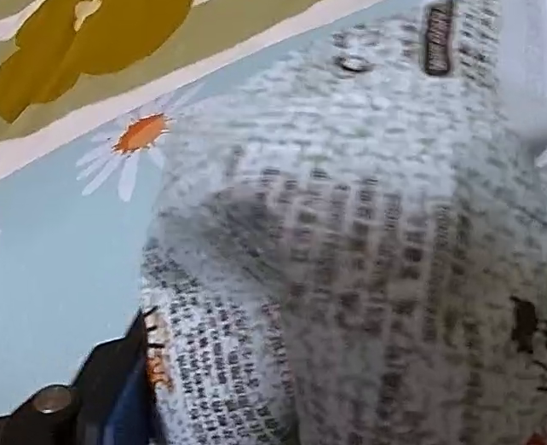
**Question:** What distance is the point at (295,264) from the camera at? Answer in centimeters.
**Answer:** 6cm.

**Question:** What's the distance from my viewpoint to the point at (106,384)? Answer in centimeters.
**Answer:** 9cm.

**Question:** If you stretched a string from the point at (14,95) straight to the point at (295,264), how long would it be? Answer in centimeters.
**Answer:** 54cm.

